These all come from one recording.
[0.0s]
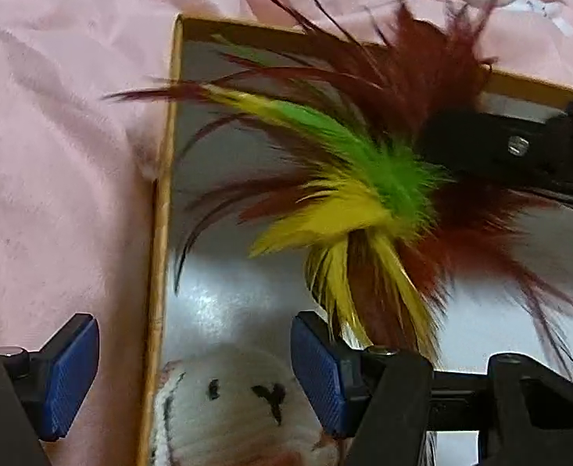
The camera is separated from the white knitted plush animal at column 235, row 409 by 7.8 in.
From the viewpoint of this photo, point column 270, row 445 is 7.5 in away.
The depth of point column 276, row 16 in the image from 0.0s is 15.2 in.
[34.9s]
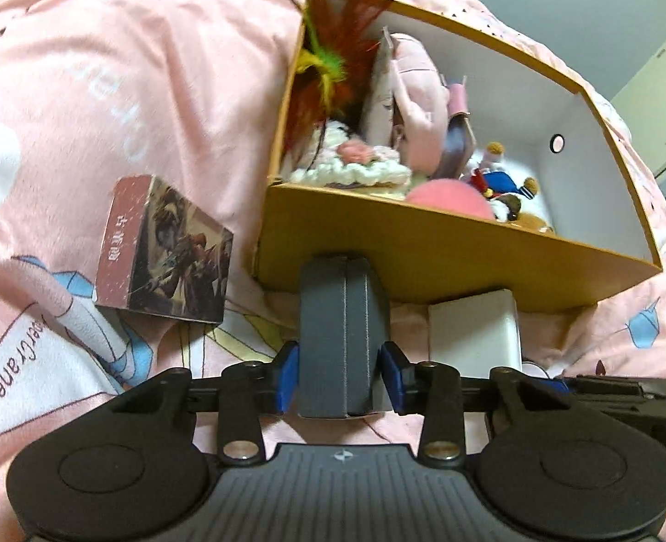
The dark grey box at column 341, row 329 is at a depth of 5.8 in.
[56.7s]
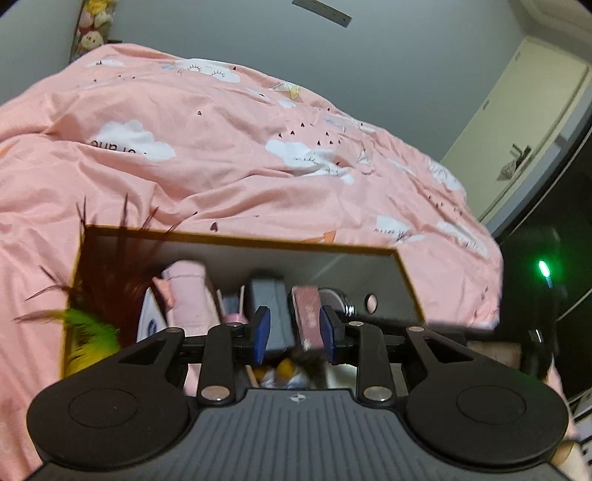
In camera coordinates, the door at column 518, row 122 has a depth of 62.1 in.
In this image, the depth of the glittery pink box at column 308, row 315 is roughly 9.2 in.
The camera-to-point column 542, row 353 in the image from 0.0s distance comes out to 12.1 in.
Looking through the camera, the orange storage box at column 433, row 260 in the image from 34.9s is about 6.8 in away.
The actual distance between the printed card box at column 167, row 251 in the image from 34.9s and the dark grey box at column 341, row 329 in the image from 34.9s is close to 3.4 in.
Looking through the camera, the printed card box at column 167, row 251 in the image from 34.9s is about 5.6 in away.
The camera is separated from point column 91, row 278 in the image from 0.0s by 8.2 in.
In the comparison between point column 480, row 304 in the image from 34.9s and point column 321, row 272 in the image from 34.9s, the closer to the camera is point column 321, row 272 in the image from 34.9s.
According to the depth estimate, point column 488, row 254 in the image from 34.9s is 6.5 in from the camera.
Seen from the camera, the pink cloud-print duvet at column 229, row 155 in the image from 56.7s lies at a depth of 17.5 in.
